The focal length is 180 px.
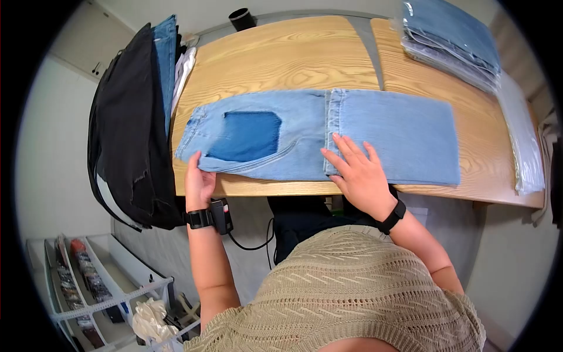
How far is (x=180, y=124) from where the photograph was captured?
17.96 inches

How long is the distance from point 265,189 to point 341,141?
185 millimetres

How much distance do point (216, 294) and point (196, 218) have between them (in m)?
0.161

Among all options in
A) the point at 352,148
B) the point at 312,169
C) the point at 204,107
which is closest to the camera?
the point at 352,148

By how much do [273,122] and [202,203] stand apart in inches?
8.91

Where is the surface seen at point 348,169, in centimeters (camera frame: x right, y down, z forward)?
(10.1, -2.3, 30.6)

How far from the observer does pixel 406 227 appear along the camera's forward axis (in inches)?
10.12

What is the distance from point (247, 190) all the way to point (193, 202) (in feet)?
0.405

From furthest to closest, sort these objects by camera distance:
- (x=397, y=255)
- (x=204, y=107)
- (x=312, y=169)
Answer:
1. (x=204, y=107)
2. (x=312, y=169)
3. (x=397, y=255)

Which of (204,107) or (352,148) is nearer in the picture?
(352,148)

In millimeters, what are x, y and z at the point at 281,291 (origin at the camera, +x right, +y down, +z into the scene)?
(-12, 139, 201)

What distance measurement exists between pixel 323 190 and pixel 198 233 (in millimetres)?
263

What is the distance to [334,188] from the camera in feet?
1.179

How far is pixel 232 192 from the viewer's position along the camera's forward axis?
0.398 meters

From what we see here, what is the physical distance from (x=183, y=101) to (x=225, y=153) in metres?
0.300

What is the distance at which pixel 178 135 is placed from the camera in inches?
17.95

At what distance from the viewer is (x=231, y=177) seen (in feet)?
1.320

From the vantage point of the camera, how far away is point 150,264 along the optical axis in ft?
4.307

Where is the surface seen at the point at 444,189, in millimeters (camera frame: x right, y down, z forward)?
(335, 15, 289)

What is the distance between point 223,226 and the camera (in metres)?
0.325

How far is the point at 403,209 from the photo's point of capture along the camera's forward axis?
26.9 centimetres

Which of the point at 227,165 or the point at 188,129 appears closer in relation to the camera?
the point at 227,165

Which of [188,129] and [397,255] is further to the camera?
[188,129]
